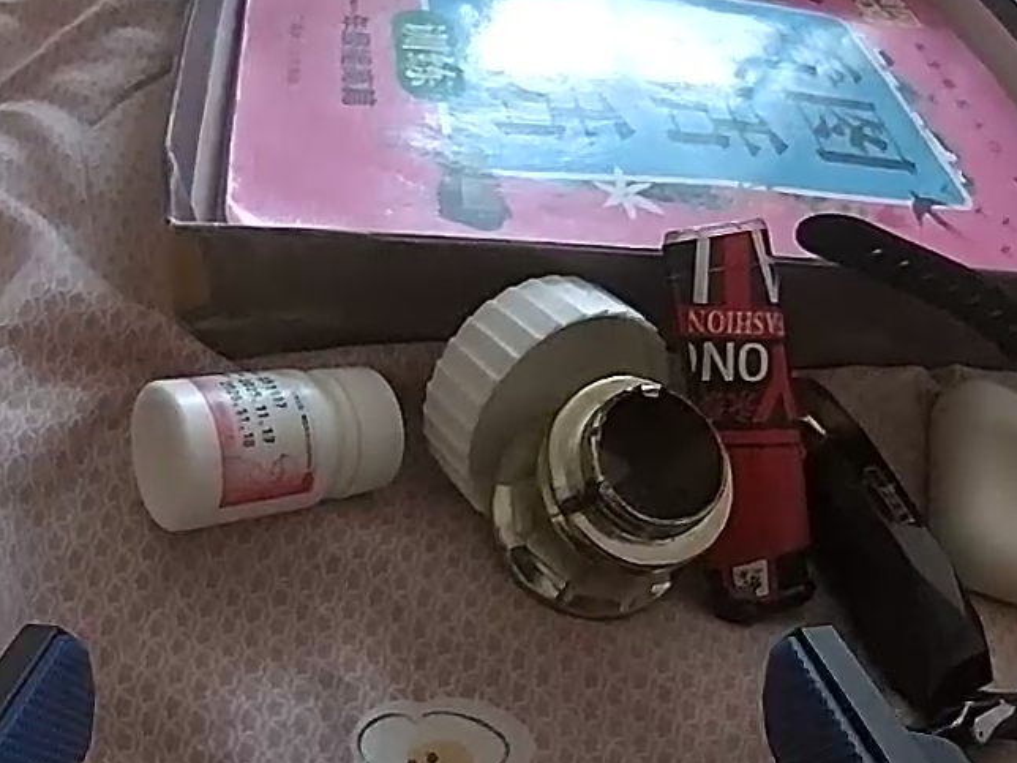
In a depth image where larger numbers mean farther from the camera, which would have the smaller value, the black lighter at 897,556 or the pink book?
the black lighter
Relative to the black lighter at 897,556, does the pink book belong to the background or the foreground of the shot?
the background
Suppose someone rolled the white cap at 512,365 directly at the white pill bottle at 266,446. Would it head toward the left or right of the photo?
left
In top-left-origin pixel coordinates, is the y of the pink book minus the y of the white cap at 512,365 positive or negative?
negative
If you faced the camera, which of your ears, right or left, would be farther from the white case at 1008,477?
right
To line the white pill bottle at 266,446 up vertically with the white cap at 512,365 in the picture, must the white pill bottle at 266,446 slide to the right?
yes
